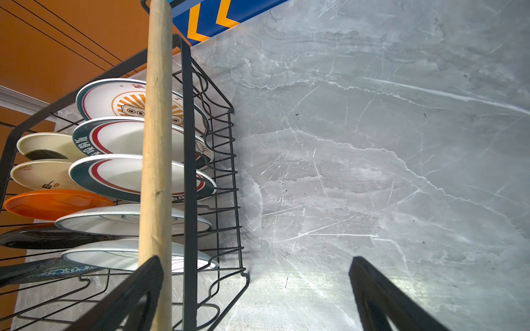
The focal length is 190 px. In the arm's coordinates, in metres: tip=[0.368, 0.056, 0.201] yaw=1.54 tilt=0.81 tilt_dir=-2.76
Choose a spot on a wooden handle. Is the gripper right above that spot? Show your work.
Wooden handle: at (155, 208)
Going straight down, the gripper lands at: (308, 232)
Gap right in the picture ≈ -0.062 m
Gap up in the picture ≈ 0.027 m
Picture right, in the arm's axes = (cos(yaw), sin(yaw)) = (cos(1.54), sin(1.54)) = (0.031, 1.000)
Picture up, in the arm's axes = (-sin(yaw), cos(yaw)) = (-1.000, 0.031)
Move = gap right × picture right + gap up × picture up = -0.062 × (0.031, 1.000) + 0.027 × (-1.000, 0.031) = (-0.029, -0.061) m
Goal = tip + move = (0.368, 0.056) + (-0.029, -0.061) = (0.339, -0.005) m
Distance to move = √((-0.029)² + (-0.061)²) = 0.068 m
Lined up (within 0.02 m)? 0.068 ≥ 0.02, so no
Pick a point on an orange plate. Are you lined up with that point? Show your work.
Orange plate: at (47, 205)
Going straight down, the gripper lands at: (308, 232)
Gap right in the picture ≈ -0.429 m
Gap up in the picture ≈ 0.038 m
Picture right, in the arm's axes = (cos(yaw), sin(yaw)) = (cos(1.54), sin(1.54)) = (0.031, 1.000)
Picture up, in the arm's axes = (-sin(yaw), cos(yaw)) = (-1.000, 0.031)
Move = gap right × picture right + gap up × picture up = -0.429 × (0.031, 1.000) + 0.038 × (-1.000, 0.031) = (-0.051, -0.428) m
Goal = tip + move = (0.368, 0.056) + (-0.051, -0.428) = (0.317, -0.372) m
Distance to move = √((-0.051)² + (-0.428)²) = 0.431 m
Lined up (within 0.02 m)? 0.431 ≥ 0.02, so no
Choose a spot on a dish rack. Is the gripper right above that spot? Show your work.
Dish rack: at (219, 240)
Going straight down, the gripper lands at: (308, 232)
Gap right in the picture ≈ -0.147 m
Gap up in the picture ≈ -0.017 m
Picture right, in the arm's axes = (cos(yaw), sin(yaw)) = (cos(1.54), sin(1.54)) = (0.031, 1.000)
Picture up, in the arm's axes = (-sin(yaw), cos(yaw)) = (-1.000, 0.031)
Move = gap right × picture right + gap up × picture up = -0.147 × (0.031, 1.000) + (-0.017) × (-1.000, 0.031) = (0.012, -0.148) m
Goal = tip + move = (0.368, 0.056) + (0.012, -0.148) = (0.380, -0.092) m
Distance to move = √(0.012² + (-0.148)²) = 0.148 m
Lined up (within 0.02 m)? 0.148 ≥ 0.02, so no
